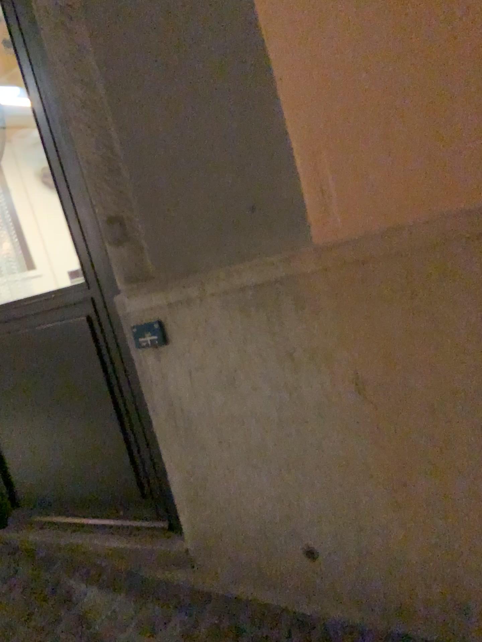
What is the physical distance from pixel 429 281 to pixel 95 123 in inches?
38.9

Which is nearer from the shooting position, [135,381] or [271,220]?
[271,220]

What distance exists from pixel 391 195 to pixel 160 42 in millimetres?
687

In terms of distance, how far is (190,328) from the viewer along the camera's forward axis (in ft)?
4.82

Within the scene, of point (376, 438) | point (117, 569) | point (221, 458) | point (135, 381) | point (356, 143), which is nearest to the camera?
point (356, 143)

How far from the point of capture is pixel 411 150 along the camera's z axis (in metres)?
1.11

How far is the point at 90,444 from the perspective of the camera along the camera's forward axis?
6.11ft

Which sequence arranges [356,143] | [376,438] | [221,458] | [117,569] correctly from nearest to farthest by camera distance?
1. [356,143]
2. [376,438]
3. [221,458]
4. [117,569]

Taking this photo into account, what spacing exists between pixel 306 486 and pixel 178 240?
2.41 feet

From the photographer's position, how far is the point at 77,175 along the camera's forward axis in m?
1.57

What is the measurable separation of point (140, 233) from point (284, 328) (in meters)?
0.49

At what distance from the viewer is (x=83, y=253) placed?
65.6 inches

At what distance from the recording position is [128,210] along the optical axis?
150 centimetres

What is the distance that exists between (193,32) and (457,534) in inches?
52.4

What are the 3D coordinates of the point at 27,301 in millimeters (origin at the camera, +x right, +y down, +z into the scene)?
(-729, -45, 1851)

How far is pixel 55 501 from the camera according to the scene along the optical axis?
203 centimetres

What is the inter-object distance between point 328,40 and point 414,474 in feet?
3.24

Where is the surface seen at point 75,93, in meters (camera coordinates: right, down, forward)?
(-0.46, -0.62, 1.50)

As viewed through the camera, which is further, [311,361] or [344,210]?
[311,361]

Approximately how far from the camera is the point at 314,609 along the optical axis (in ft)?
4.87

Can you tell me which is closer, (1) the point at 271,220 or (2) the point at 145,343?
(1) the point at 271,220

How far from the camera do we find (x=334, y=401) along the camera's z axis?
4.31 feet

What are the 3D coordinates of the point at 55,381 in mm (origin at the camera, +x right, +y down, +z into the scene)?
(-642, 234, 1875)
